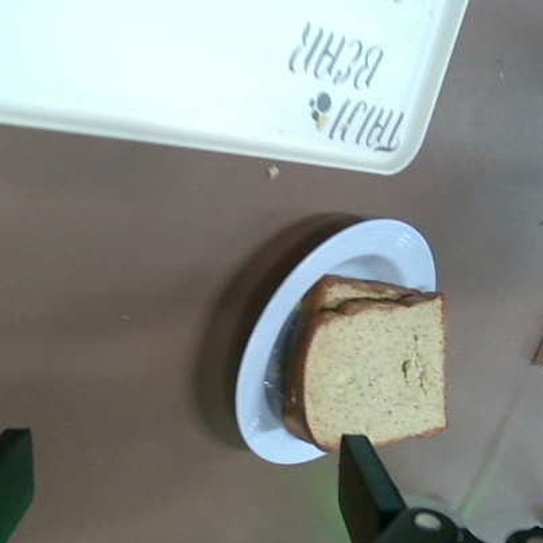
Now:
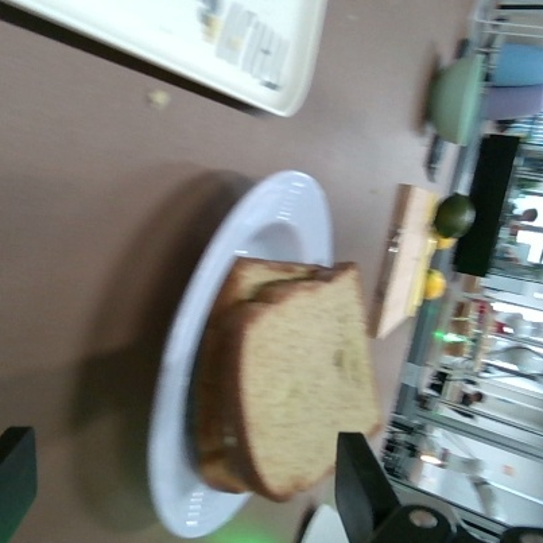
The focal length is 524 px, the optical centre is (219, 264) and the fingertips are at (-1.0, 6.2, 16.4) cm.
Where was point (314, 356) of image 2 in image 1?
[378, 359]
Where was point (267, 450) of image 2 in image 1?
[319, 413]
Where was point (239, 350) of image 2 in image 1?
[309, 342]
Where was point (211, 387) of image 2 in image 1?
[292, 362]
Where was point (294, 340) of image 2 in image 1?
[360, 344]
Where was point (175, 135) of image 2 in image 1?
[288, 192]
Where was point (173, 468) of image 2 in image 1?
[256, 409]
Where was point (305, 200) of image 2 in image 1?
[404, 239]
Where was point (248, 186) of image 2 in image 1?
[343, 227]
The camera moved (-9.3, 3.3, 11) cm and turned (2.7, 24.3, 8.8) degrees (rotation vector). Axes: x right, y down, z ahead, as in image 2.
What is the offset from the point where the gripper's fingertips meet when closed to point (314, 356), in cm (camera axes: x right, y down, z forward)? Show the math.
Same point in image 1: (378, 359)
Lens distortion: small
Without the rotation = (378, 359) rotated by (-2.7, -24.3, -8.8) degrees = (166, 373)
Disparity in x = 166 - 314 = -148 px
Pixels from centre = 166 - 219 = -53 px
Depth = (focal length · move right - pixels from centre · move ahead) / disparity = (524 · (-9.3) - (-53) · 11) / (-148) = (-4873.2 - (-583)) / (-148) = -4290.2 / (-148) = 29.0 cm
Right of the camera = (x - centre x) · depth / focal length = (314 - 219) · 29.0 / 524 = 5.3 cm
Down from the camera = (y - centre y) · depth / focal length = (356 - 264) · 29.0 / 524 = 5.1 cm
Offset = (right, down, depth) - fingertips = (5.3, 5.1, 29.0) - (-1.0, 6.2, 16.4) = (6.3, -1.1, 12.6) cm
Between the fingers? no
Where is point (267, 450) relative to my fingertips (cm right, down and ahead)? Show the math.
Same point in image 1: (319, 413)
Lens distortion: small
Without the rotation = (319, 413) rotated by (-2.7, -24.3, -8.8) degrees = (118, 440)
Disparity in x = 118 - 267 = -149 px
Pixels from centre = 118 - 219 = -101 px
Depth = (focal length · move right - pixels from centre · move ahead) / disparity = (524 · (-9.3) - (-101) · 11) / (-149) = (-4873.2 - (-1111)) / (-149) = -3762.2 / (-149) = 25.2 cm
Right of the camera = (x - centre x) · depth / focal length = (267 - 219) · 25.2 / 524 = 2.3 cm
Down from the camera = (y - centre y) · depth / focal length = (450 - 264) · 25.2 / 524 = 8.9 cm
Offset = (right, down, depth) - fingertips = (2.3, 8.9, 25.2) - (-1.0, 6.2, 16.4) = (3.3, 2.7, 8.8) cm
Between the fingers? no
